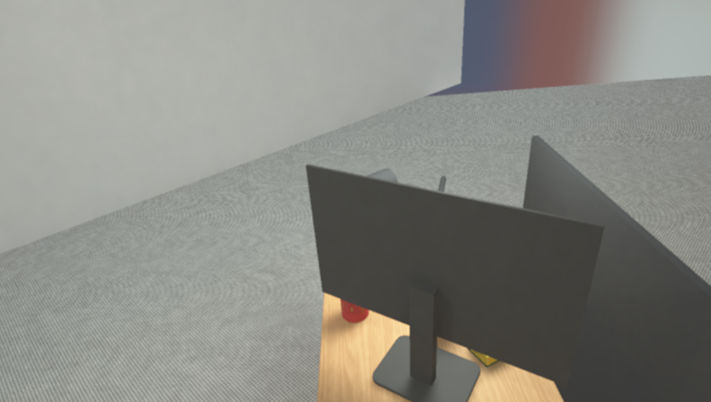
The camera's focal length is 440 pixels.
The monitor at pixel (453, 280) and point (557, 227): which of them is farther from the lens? The monitor at pixel (453, 280)
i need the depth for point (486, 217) 769 mm
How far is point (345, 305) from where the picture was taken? 1186 mm
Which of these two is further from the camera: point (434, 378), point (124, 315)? Point (124, 315)
